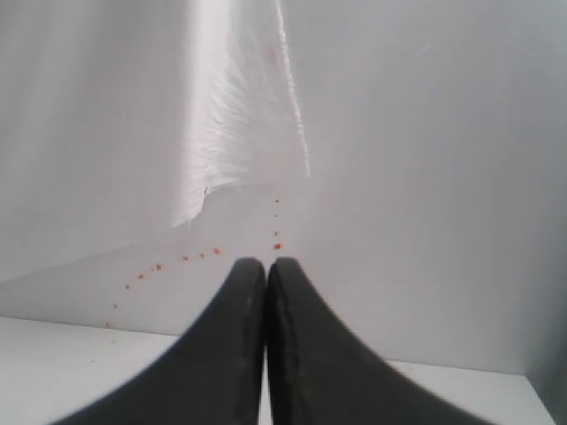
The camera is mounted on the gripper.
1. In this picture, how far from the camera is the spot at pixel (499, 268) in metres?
0.704
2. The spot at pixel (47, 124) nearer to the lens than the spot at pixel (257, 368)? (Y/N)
N
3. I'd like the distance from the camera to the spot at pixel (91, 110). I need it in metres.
0.665
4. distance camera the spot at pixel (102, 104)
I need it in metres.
0.662
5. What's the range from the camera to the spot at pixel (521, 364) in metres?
0.742
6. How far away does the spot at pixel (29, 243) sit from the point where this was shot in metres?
0.728
